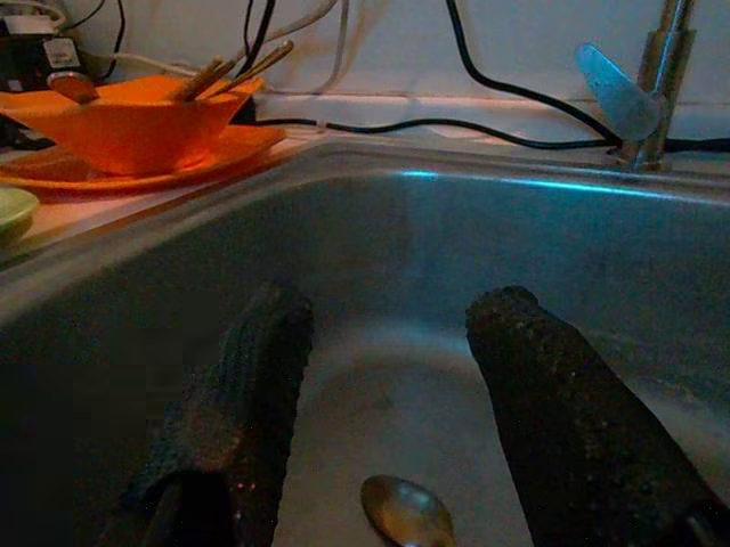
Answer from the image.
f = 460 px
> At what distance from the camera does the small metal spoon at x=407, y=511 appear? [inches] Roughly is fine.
11in
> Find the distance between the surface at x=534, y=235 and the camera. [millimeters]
334mm
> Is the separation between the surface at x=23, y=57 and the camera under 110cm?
yes
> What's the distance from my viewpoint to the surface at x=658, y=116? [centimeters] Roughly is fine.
29cm
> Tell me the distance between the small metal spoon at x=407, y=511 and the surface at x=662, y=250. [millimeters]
236mm
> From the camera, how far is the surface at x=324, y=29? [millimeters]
444mm
